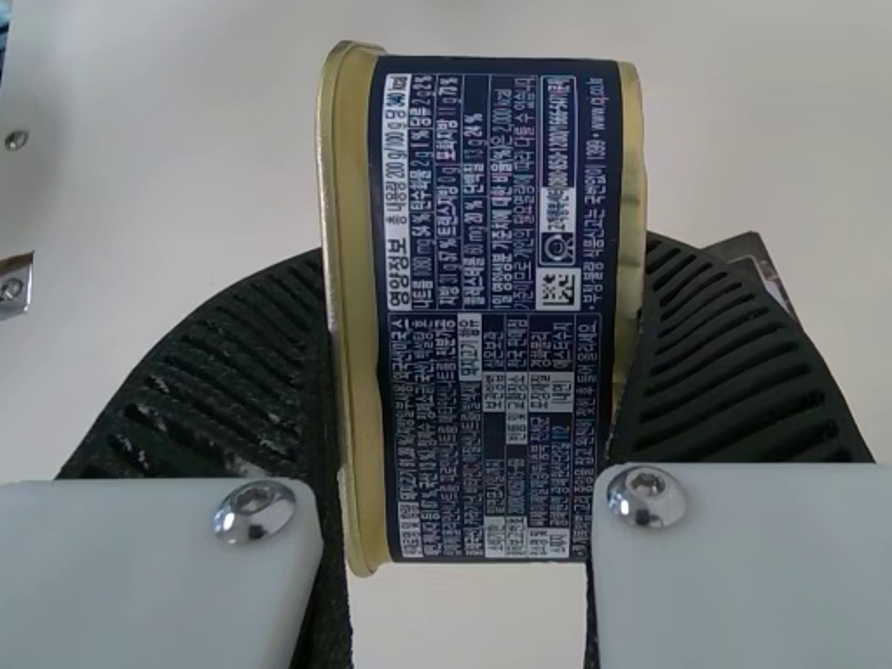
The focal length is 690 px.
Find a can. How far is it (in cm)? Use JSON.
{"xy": [498, 336], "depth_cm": 10.0}
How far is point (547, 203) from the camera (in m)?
0.10
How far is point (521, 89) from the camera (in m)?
0.10
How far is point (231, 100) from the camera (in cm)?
40.6
